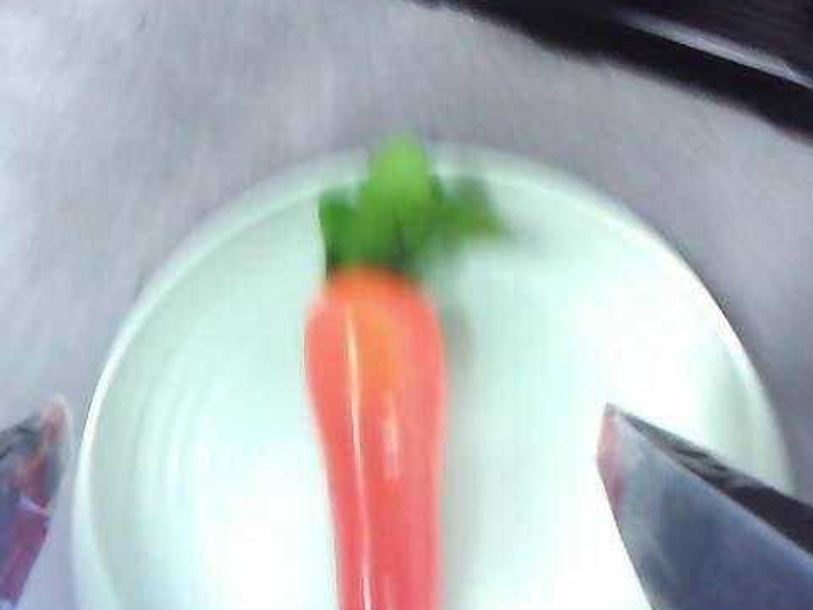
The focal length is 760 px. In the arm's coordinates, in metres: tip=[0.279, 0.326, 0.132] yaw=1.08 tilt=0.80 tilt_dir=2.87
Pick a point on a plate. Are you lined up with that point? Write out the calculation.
Plate: pixel (190, 435)
Where the gripper would land if lowered vertically: (402, 491)
Offset right in the image ≈ -0.077 m
Offset up in the image ≈ 0.023 m
Image right, in the arm's axes = (cos(yaw), sin(yaw)) = (cos(1.08), sin(1.08)) = (0.471, 0.882)
Image up, in the arm's axes = (-sin(yaw), cos(yaw)) = (-0.882, 0.471)
Move = offset right · image right + offset up · image up = -0.077 · (0.471, 0.882) + 0.023 · (-0.882, 0.471) = (-0.057, -0.057) m
Target = tip + move = (0.279, 0.326) + (-0.057, -0.057) = (0.222, 0.269) m
Length of the move = √((-0.057)² + (-0.057)²) = 0.081 m
Lined up (within 0.02 m)? 0.081 ≥ 0.02, so no
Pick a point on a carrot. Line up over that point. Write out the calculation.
Carrot: pixel (377, 418)
Where the gripper would land if lowered vertically: (402, 491)
Offset right in the image ≈ -0.006 m
Offset up in the image ≈ 0.020 m
Image right, in the arm's axes = (cos(yaw), sin(yaw)) = (cos(1.08), sin(1.08)) = (0.471, 0.882)
Image up, in the arm's axes = (-sin(yaw), cos(yaw)) = (-0.882, 0.471)
Move = offset right · image right + offset up · image up = -0.006 · (0.471, 0.882) + 0.020 · (-0.882, 0.471) = (-0.020, 0.004) m
Target = tip + move = (0.279, 0.326) + (-0.020, 0.004) = (0.259, 0.330) m
Length of the move = √((-0.020)² + 0.004²) = 0.02040 m
Already lined up (within 0.02 m)? 0.02040 ≥ 0.02, so no
